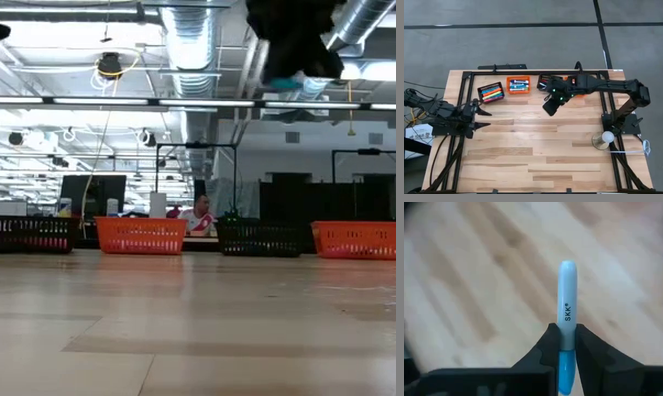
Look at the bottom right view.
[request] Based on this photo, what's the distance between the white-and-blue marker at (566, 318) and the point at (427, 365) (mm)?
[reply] 465 mm.
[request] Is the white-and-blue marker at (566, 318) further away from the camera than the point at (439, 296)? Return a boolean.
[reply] False
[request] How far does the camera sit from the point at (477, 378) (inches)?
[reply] 1.5 in.
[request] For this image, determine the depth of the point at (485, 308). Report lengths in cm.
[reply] 38.2 cm.
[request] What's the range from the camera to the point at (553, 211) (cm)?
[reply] 33.0 cm.
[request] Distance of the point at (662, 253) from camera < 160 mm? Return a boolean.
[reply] False
